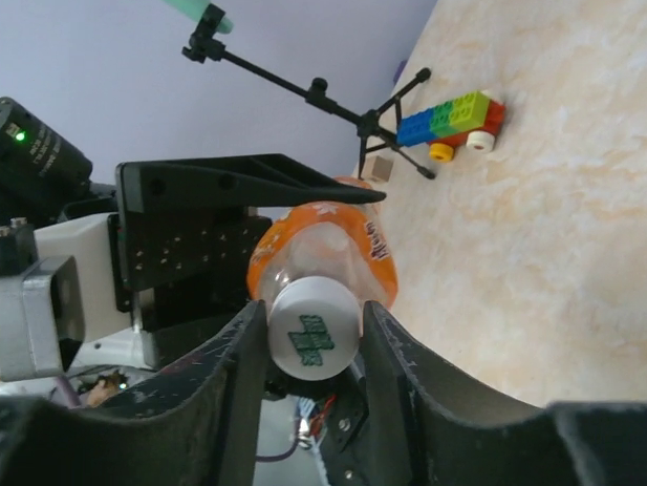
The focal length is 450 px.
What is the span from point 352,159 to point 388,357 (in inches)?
29.52

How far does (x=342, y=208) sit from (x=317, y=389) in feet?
1.390

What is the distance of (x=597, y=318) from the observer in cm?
32.1

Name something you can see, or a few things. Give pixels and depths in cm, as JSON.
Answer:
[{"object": "toy brick car", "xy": [444, 119], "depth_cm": 48.5}]

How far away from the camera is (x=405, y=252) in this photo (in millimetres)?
561

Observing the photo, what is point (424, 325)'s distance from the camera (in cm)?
48.6

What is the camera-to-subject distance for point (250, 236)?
0.869 ft

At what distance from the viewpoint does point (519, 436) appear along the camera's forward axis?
39mm

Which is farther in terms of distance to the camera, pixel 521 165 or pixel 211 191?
pixel 521 165

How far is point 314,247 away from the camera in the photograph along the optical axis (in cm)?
17.1

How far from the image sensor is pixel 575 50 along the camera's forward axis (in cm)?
41.9

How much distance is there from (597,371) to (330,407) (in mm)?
342

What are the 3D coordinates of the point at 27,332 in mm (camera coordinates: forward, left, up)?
(170, 111, -34)

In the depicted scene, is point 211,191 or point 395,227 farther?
point 395,227

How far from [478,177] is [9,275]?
432mm

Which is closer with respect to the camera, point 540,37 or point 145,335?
point 145,335

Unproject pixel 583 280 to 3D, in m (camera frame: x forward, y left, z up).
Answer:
(0.340, -0.198, -0.029)

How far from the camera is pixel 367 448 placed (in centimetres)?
49.0
